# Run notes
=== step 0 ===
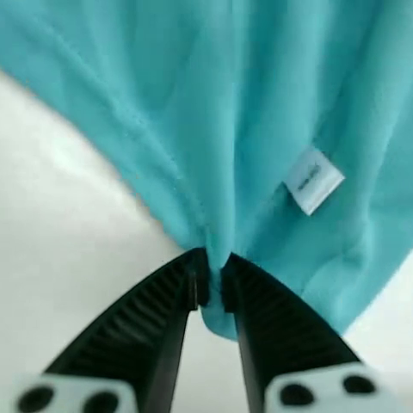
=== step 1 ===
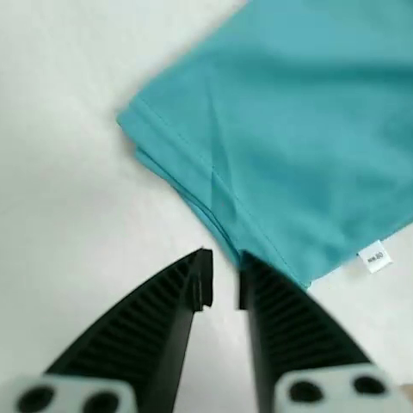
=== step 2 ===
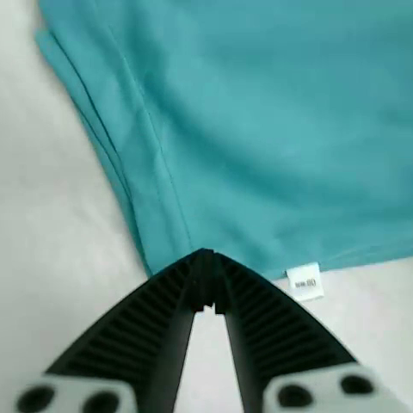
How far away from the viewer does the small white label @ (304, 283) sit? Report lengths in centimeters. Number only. 18.1
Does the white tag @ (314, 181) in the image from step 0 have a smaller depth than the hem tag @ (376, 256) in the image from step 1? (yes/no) Yes
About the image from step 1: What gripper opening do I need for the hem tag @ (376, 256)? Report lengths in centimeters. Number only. 1.4
